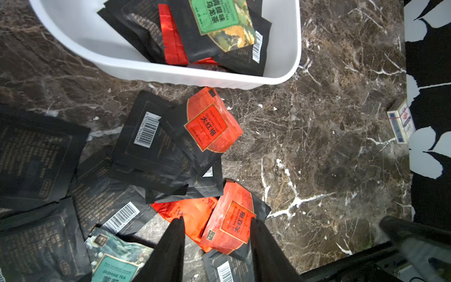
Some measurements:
> How far must the jaws travel forward to reach the level of the red-orange sachet?
Roughly 7.1 centimeters.
> What two moves in the plane normal to the approach direction would put the TCP in line with the red-orange sachet?
Move 1.0 centimeters right and 10.1 centimeters down to align with the red-orange sachet.
